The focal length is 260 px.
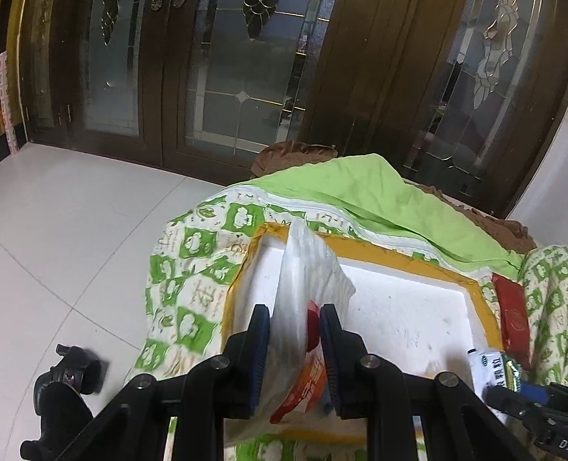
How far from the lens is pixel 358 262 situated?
28.6 centimetres

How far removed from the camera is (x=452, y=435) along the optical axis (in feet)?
0.12

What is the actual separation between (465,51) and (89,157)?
74.47 inches

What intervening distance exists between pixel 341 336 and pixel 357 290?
192 mm

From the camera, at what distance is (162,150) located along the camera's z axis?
1138mm

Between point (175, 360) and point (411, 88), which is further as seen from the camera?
point (411, 88)

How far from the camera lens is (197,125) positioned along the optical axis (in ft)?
3.40

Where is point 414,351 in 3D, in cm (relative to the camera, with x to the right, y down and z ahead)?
(13.9, 12.8, 23.0)

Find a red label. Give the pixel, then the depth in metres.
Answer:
(312,329), 0.111 metres

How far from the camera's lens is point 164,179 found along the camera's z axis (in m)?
1.14

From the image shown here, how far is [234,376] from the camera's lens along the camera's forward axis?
71mm

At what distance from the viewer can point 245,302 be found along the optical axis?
233 mm

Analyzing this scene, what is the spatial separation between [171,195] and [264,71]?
0.65 metres

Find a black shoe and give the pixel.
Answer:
(64,395)

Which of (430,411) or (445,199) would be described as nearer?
(430,411)

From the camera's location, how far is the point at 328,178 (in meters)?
0.34

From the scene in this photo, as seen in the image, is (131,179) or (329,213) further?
(131,179)

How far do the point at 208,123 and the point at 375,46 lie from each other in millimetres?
734

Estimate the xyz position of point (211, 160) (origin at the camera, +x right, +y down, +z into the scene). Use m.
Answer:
(-0.332, -0.321, 1.129)
